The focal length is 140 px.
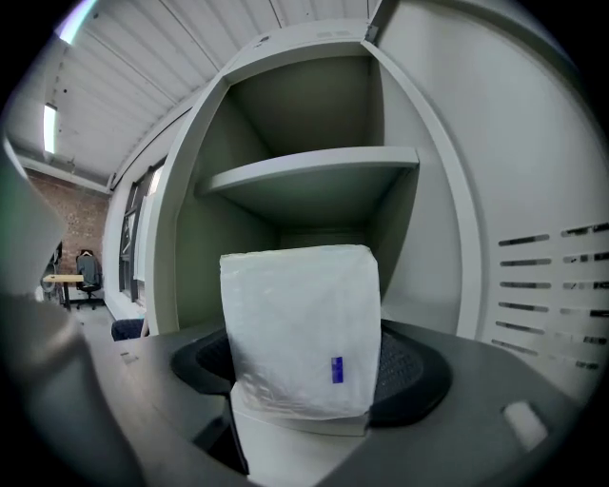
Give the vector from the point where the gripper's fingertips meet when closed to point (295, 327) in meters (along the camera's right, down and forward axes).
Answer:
(0.004, -0.019, -0.052)

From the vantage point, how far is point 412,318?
134 mm

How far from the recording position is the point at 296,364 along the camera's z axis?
52 mm

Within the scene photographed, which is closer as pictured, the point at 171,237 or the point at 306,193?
the point at 171,237

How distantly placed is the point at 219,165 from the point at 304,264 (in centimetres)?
22.0

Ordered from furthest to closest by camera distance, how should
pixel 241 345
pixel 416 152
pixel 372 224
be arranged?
pixel 372 224 → pixel 416 152 → pixel 241 345

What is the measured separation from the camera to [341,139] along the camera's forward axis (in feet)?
1.079

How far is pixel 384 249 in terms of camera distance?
24.2cm

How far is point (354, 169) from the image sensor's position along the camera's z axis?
14.3cm

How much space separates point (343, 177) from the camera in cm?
15.9

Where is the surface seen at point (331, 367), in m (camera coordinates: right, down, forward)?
(0.012, 0.053, 0.051)

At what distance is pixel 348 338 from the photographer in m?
0.053

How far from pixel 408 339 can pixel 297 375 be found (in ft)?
0.163

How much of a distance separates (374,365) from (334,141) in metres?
0.445

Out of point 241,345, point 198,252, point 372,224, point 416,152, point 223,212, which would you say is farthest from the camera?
point 372,224

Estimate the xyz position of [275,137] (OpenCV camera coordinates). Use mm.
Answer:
(-73, -276, 314)

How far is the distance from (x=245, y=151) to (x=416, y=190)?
0.289 metres

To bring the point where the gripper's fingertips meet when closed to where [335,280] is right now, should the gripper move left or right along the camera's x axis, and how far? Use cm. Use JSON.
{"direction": "right", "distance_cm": 2.0}

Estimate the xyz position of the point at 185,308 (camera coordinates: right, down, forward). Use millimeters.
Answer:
(-134, 72, 128)

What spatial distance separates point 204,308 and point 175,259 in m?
0.075

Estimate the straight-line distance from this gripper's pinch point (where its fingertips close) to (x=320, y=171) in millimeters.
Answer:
143

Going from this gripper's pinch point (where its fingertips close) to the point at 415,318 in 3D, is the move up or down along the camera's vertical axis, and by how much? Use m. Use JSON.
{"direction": "down", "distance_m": 0.029}

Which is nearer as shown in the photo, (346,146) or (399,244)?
(399,244)

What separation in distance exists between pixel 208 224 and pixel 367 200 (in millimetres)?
247

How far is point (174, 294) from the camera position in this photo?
4.63 inches

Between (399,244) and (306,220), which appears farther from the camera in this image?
(306,220)

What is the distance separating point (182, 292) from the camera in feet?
0.419
